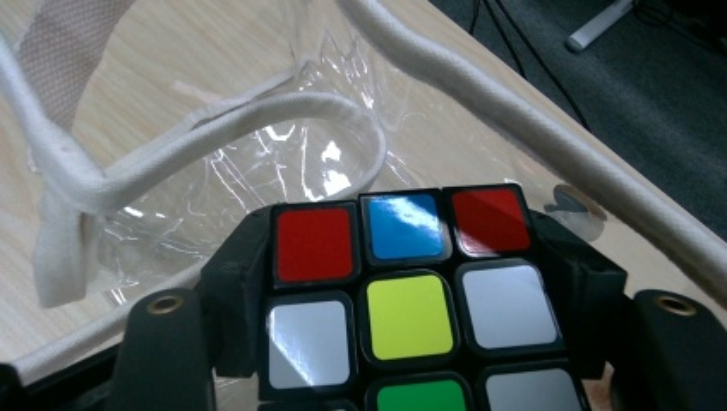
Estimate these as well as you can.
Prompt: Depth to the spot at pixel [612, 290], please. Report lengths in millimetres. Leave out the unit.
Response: 69

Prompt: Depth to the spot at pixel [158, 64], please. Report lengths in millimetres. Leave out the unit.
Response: 271

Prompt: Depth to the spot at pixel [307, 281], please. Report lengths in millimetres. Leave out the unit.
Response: 78

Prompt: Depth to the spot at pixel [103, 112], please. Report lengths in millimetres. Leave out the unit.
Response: 249

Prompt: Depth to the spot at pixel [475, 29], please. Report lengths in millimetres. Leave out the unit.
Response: 1316

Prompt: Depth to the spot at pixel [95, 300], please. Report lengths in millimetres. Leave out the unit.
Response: 205

